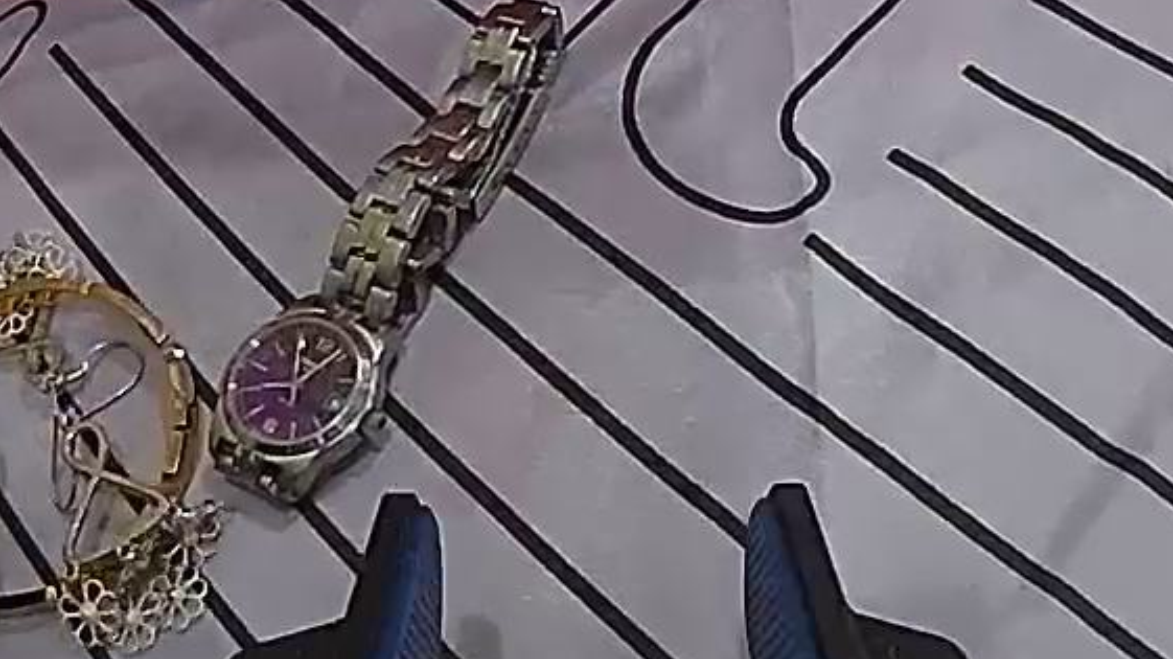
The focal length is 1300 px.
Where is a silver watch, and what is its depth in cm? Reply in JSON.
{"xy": [308, 392], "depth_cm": 17.6}
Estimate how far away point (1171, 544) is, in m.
0.14
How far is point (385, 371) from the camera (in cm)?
17.9
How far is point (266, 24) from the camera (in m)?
0.23
